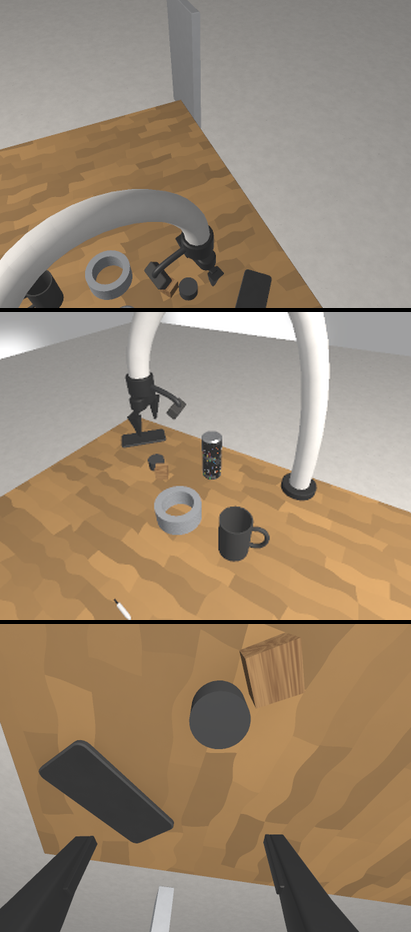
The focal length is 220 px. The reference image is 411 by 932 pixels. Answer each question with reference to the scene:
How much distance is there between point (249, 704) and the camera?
18.8cm

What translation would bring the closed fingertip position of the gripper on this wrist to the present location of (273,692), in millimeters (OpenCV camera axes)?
(59, -88, 42)

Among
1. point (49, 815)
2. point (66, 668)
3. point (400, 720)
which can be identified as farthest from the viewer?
point (49, 815)

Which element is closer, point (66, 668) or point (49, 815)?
point (66, 668)

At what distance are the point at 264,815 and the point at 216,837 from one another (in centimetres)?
7.4

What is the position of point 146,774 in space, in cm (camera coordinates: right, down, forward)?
(-6.3, -0.4, 23.6)

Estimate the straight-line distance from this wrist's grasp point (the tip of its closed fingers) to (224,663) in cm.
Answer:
13.6

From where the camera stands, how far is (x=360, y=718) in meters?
0.20

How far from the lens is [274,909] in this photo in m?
2.30

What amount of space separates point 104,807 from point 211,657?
19.8cm

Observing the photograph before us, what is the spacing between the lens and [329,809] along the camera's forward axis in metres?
0.27

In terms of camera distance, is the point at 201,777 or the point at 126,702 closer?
the point at 126,702

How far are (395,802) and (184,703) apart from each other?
269mm

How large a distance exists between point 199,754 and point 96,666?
0.11 m

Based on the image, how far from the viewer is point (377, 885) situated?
383 mm

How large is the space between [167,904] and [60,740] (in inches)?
80.58

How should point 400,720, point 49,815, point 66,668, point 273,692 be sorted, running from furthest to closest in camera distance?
point 49,815
point 400,720
point 66,668
point 273,692

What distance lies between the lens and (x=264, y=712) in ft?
0.63

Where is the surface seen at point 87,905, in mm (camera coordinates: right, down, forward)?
(-1241, 1349, 2299)

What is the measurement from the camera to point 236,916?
2.43m

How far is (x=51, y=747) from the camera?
216 millimetres

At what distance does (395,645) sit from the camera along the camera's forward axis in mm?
160

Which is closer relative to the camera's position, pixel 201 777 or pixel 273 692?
pixel 273 692

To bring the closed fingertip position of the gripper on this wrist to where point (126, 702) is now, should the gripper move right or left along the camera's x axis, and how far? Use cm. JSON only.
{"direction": "left", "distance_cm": 5.5}

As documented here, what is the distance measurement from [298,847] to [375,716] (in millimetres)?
198

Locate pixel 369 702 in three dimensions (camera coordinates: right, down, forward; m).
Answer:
(0.140, -0.064, 0.186)
